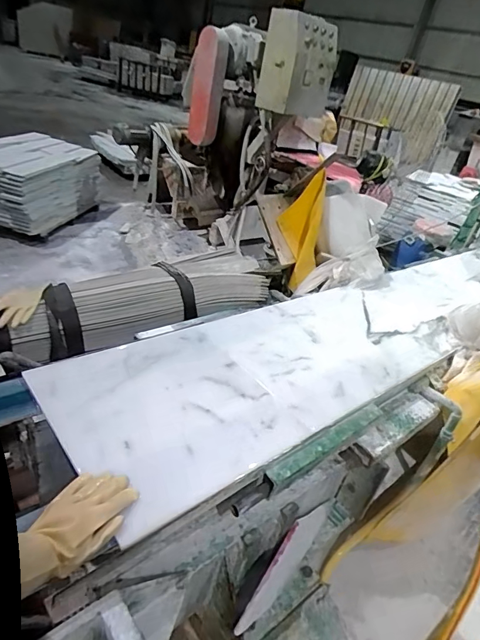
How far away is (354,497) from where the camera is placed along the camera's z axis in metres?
1.124

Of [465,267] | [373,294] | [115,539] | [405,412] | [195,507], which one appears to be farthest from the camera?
[465,267]

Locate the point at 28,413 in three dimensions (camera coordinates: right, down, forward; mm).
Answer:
(-407, 179, 816)

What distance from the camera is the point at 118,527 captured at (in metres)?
0.646

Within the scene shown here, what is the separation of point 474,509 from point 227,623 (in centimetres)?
136.8

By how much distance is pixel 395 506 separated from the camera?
1353mm

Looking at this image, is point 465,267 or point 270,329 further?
point 465,267

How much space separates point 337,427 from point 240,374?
0.256 meters

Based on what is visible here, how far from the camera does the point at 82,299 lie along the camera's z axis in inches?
50.53

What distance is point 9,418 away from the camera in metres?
0.799

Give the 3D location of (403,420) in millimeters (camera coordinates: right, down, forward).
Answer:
(427, 262, 1108)

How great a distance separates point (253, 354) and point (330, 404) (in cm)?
23.2

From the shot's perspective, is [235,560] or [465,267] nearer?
[235,560]

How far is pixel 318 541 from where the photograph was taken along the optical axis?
1086 mm

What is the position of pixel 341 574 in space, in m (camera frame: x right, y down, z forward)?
(0.345, 0.862, 1.436)

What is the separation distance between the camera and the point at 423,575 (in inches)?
57.87

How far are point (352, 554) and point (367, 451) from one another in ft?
2.339

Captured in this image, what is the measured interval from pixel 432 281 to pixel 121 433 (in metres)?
1.549

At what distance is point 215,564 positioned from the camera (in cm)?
82.3

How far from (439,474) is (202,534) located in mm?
793

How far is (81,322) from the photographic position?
1.262m

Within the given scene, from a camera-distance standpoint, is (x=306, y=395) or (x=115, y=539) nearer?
(x=115, y=539)

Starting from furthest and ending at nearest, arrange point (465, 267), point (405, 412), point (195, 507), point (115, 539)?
point (465, 267) > point (405, 412) > point (195, 507) > point (115, 539)
